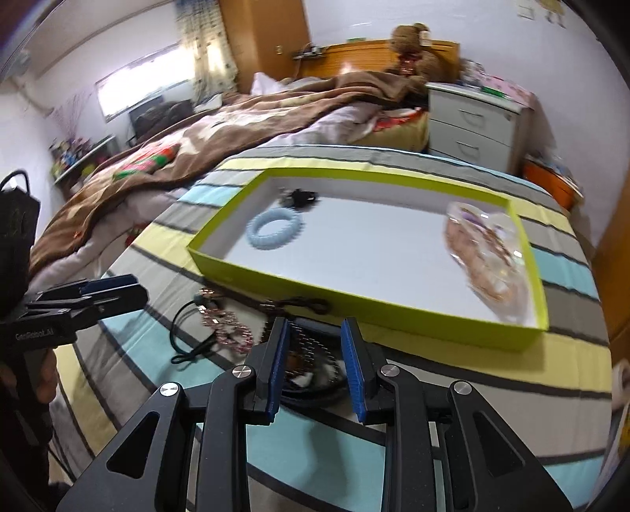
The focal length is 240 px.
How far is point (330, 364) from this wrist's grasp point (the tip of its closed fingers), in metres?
0.023

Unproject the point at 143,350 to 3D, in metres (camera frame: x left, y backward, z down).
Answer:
(0.144, -0.158, 0.073)

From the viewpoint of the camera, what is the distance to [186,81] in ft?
5.763

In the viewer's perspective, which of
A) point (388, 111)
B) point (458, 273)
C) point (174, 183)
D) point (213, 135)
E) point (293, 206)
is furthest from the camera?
point (388, 111)

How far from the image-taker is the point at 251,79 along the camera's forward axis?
5.723 feet

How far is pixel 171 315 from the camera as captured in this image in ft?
0.593

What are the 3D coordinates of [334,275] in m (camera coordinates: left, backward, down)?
(-0.017, -0.185, 0.008)

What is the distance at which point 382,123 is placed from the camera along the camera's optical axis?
2.623 feet

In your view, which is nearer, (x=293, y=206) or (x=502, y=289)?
(x=502, y=289)

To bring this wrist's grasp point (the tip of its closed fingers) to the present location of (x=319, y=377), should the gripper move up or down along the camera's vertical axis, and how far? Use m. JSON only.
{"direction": "down", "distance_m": 0.029}

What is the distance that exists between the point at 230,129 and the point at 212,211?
607 mm

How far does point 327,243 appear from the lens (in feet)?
0.688

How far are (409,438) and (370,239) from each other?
0.175 m

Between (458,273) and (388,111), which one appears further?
(388,111)

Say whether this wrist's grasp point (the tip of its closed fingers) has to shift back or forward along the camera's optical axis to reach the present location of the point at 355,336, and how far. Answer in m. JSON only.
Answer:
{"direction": "back", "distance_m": 0.029}

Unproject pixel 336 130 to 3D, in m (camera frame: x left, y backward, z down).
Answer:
(-0.069, -0.653, -0.404)

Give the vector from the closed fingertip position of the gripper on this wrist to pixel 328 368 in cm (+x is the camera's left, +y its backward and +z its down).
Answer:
(-0.8, -0.3, 2.4)

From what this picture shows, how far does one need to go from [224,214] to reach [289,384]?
169 mm

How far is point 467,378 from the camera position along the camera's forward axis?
0.379ft

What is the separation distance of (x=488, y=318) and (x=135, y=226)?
0.736 meters

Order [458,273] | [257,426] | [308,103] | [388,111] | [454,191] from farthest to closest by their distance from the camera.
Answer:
1. [308,103]
2. [388,111]
3. [454,191]
4. [458,273]
5. [257,426]

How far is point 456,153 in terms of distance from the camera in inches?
31.26

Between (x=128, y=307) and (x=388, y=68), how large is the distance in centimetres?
136.2

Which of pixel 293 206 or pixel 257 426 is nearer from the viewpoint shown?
pixel 257 426

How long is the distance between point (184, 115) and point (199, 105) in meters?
0.269

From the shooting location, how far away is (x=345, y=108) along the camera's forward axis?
71.6 cm

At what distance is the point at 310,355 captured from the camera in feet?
0.437
